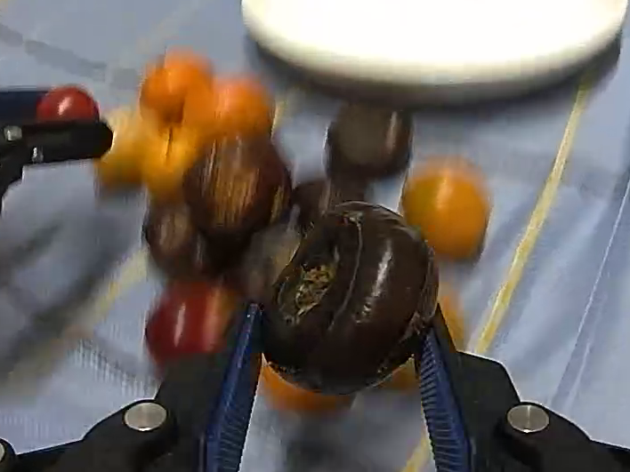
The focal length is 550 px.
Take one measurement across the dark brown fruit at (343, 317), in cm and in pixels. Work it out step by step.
True size: about 4.0 cm
Endpoints: (297, 384), (409, 225)
Size in pixels = sqrt((409 - 297)^2 + (384 - 225)^2) = 194 px
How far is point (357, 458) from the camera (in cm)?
16.7
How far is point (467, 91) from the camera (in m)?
0.269
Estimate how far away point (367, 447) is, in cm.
16.8
